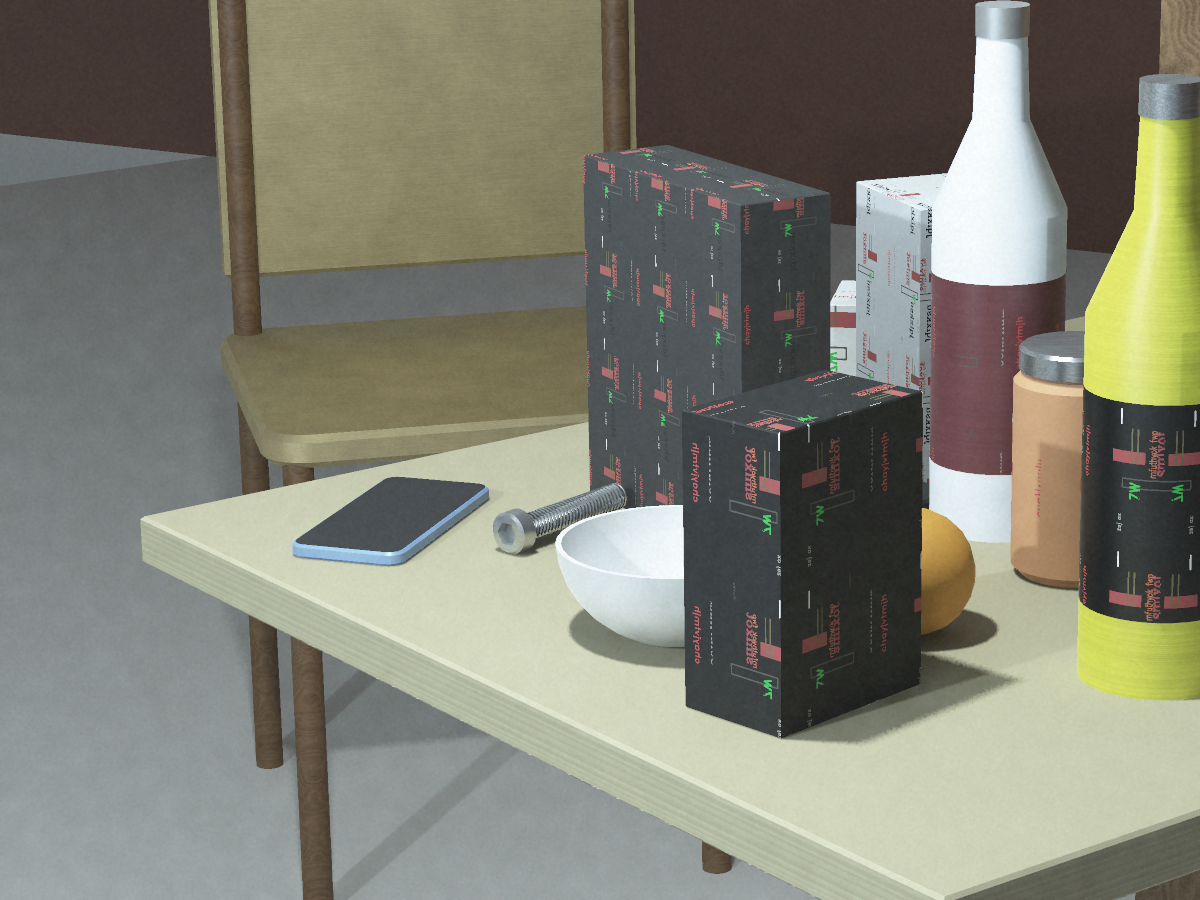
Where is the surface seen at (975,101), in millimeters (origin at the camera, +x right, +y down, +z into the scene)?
(209, -194, 1783)

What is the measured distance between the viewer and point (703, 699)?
5.127 ft

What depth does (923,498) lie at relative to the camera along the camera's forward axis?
1.88m

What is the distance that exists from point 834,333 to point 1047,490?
39.9 cm

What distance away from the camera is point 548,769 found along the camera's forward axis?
3.28 meters

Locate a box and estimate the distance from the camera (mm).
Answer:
(692, 301), 1788 mm

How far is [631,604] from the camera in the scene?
1624 mm

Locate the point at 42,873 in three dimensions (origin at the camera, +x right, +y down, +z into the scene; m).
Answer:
(-0.532, 0.404, 3.050)

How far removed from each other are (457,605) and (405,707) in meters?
1.75

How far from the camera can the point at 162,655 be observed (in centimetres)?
364.2

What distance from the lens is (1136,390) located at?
1.53m

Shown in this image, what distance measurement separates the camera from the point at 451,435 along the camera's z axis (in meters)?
2.84

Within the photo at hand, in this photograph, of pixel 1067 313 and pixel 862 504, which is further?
pixel 1067 313

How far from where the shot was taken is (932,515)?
1.66 meters

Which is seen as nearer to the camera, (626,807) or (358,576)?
(358,576)

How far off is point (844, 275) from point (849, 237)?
305 millimetres

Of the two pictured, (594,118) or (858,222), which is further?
(594,118)

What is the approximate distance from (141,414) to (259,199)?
1550 mm
